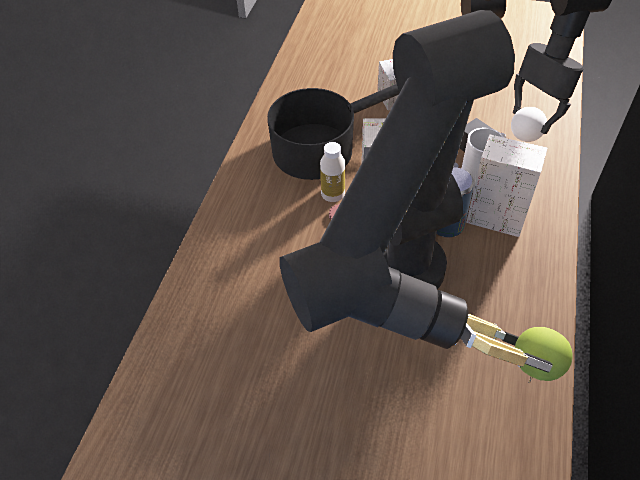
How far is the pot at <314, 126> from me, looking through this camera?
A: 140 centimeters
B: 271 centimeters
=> A
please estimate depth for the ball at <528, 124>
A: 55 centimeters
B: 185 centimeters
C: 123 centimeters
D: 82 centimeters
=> C
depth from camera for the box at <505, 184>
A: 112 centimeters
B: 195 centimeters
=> A
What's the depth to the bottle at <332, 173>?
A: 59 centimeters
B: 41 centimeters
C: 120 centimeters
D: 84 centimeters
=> C
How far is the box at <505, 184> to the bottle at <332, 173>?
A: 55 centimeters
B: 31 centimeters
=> B
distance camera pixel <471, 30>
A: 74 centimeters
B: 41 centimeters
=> A
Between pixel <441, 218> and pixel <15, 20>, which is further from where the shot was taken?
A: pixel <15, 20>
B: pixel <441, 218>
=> A
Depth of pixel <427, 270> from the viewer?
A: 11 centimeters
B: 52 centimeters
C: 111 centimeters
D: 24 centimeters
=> C
